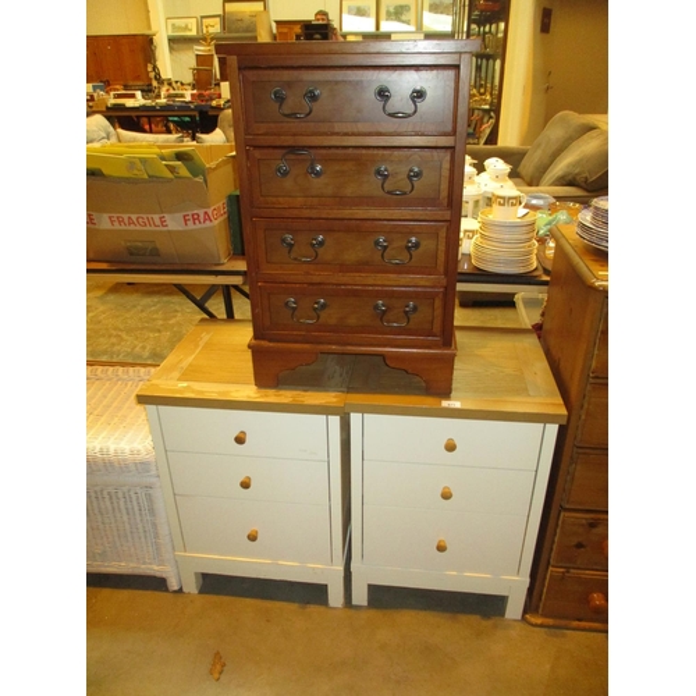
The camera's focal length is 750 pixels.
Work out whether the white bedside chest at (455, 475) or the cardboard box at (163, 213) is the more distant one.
The cardboard box.
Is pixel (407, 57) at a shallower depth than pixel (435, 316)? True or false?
True.
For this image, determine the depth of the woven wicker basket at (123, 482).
1.81 metres.
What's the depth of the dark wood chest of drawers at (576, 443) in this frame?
1.60 metres.
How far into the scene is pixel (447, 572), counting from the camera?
1.81 metres.
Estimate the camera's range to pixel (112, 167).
1.98 metres.
